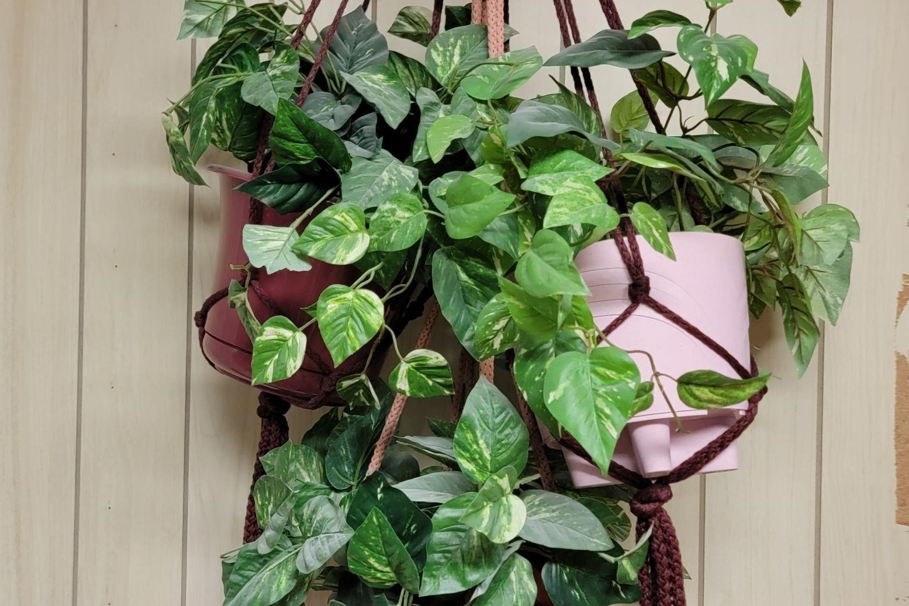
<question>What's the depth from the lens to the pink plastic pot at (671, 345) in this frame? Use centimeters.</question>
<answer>93.6cm.</answer>
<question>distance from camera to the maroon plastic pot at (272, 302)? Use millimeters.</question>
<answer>1003mm.</answer>
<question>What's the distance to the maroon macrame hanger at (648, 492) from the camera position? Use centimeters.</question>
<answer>94.4cm.</answer>
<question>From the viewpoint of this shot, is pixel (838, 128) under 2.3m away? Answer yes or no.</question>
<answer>Yes.</answer>
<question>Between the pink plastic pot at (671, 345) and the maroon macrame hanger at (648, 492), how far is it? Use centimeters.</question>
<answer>11.0cm.</answer>
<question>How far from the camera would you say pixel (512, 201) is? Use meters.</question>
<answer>0.902m.</answer>
